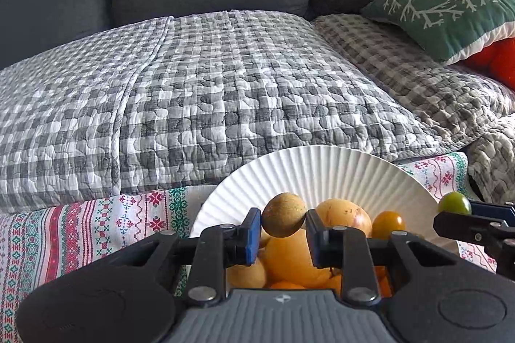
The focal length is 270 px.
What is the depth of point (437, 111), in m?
0.319
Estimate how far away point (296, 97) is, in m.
0.299
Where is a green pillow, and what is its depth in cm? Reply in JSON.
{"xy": [455, 13], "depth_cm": 32.8}
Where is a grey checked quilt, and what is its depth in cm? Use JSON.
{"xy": [164, 103], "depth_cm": 27.7}
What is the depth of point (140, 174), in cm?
24.8
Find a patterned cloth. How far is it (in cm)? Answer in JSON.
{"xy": [95, 226], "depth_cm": 20.5}
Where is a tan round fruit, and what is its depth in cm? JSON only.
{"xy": [281, 219], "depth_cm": 14.4}
